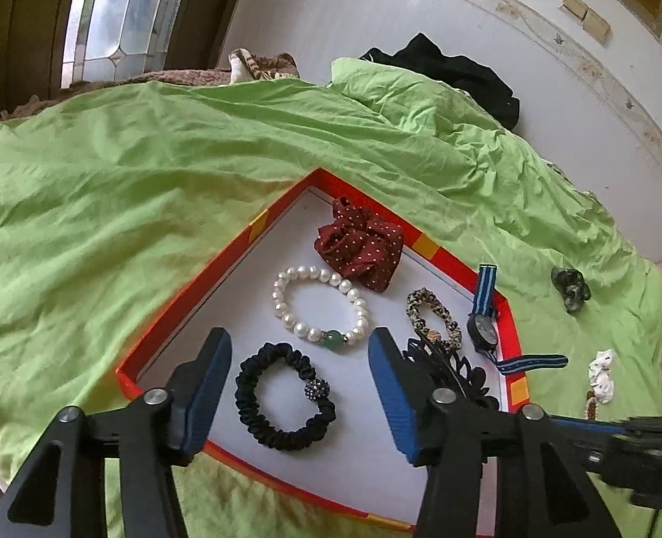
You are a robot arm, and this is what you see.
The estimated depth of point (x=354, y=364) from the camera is 19.2 cm.
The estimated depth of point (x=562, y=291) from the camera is 48.7 cm.
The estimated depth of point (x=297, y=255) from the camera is 23.4 cm.
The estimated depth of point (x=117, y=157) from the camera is 20.6 cm.
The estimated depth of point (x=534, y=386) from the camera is 27.6 cm.
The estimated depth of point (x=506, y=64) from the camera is 64.6 cm.
